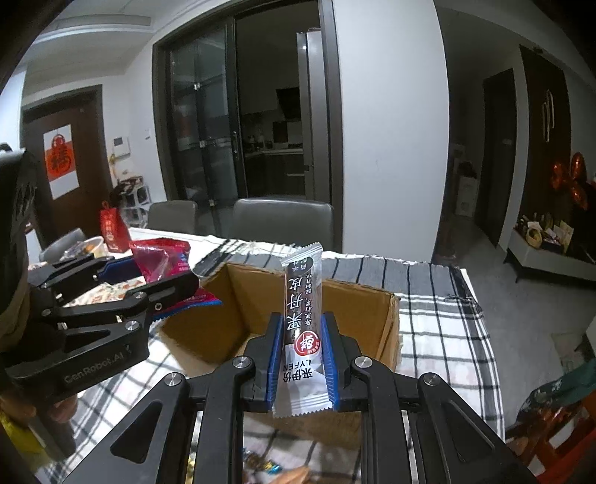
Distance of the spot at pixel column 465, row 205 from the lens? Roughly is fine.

Around 265 cm.

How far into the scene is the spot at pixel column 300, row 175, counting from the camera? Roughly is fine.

Around 333 cm.

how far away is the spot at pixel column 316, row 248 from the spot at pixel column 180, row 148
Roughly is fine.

Around 206 cm.

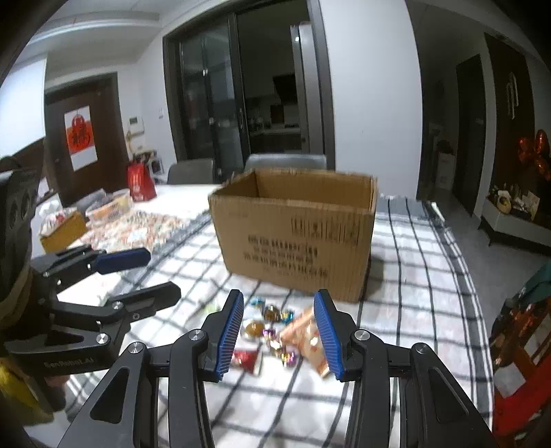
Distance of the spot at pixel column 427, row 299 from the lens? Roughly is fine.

Around 27 cm.

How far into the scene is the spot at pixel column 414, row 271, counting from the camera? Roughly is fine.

Around 33 cm.

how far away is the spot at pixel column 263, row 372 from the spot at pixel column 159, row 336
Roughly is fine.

Around 17 cm.

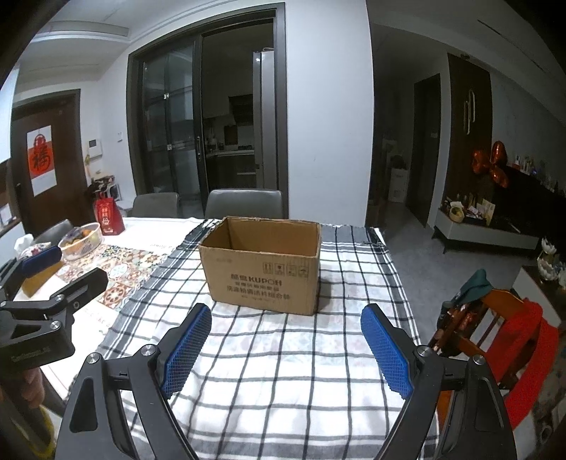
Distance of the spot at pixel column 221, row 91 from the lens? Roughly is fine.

Around 305 cm.

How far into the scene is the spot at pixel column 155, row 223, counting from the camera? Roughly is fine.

Around 92 cm.

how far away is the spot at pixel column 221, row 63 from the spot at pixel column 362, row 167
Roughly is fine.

Around 332 cm.

